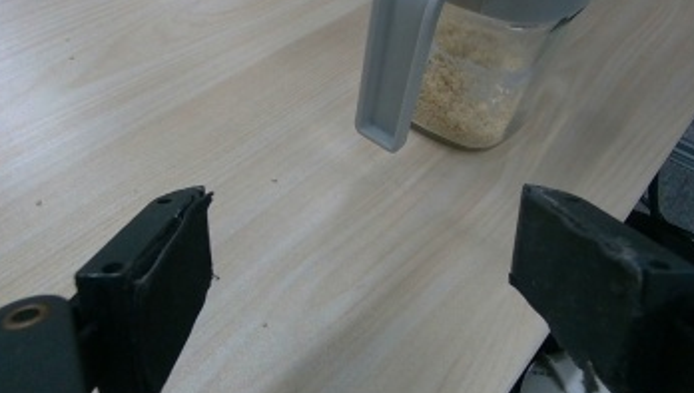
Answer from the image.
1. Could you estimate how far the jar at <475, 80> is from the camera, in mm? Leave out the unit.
177
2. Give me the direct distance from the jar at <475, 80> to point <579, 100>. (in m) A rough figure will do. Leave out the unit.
0.10
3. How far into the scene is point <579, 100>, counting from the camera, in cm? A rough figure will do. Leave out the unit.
24
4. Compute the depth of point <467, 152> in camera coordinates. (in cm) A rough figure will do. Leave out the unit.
21
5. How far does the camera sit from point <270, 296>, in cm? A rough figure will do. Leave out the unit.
16
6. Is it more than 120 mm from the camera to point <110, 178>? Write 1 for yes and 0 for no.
1
